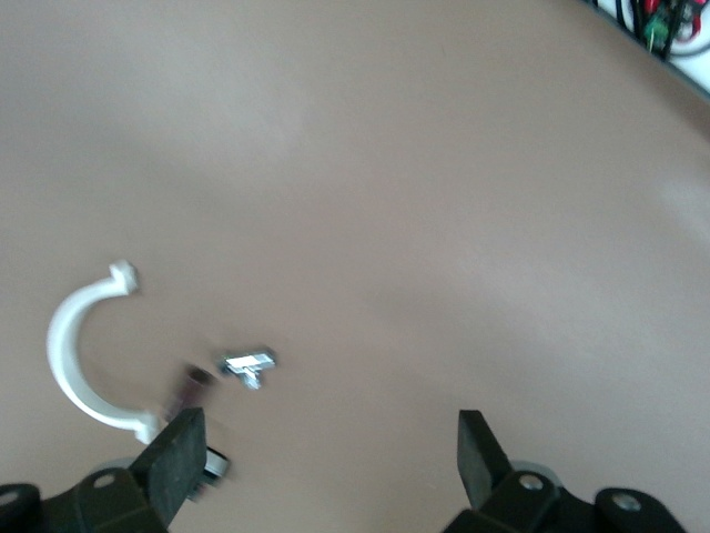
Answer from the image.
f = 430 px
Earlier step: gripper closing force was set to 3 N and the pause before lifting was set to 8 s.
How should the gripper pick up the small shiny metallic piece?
Close the jaws slowly and gently around its sides so that it doesn't slip away.
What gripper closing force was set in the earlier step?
The gripper closing force was set to 3 N.
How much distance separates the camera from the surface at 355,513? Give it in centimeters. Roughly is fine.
52 cm
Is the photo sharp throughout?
No, the small objects on the surface look blurred.
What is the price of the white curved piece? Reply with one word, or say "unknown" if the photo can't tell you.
Unknown
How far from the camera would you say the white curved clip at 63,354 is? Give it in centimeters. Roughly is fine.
47 cm
